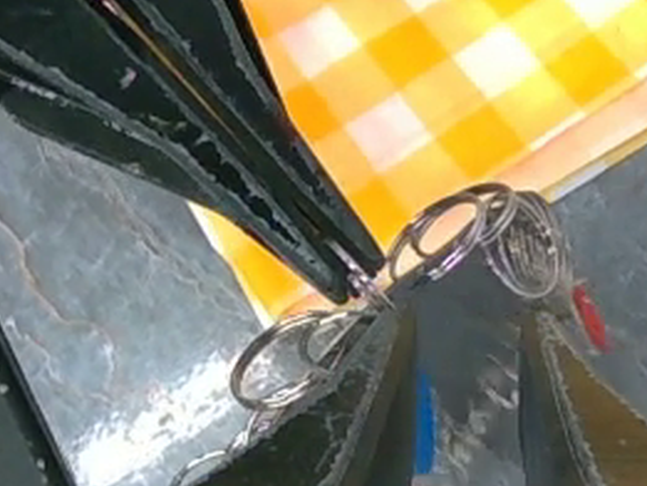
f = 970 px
Operator: what is distance between the surface at (365,388) and the surface at (135,269)
In millimeters, please. Spell it out.
Robot: Two hundred eighty-two millimetres
Operator: In this picture, how far from the camera is the surface at (311,75)? In millimeters, please. Spell it out.
Robot: Three hundred ninety-three millimetres
Operator: Can you see whether the surface at (83,122) or the surface at (55,474) is farther from the camera?
Robot: The surface at (55,474)
Operator: what is distance of the surface at (566,75) to the camera
In millimeters, please. Spell it out.
Robot: Three hundred seventy-three millimetres
Operator: Range to the surface at (365,388)? In millimeters, please. Spell it out.
Robot: One hundred fourteen millimetres
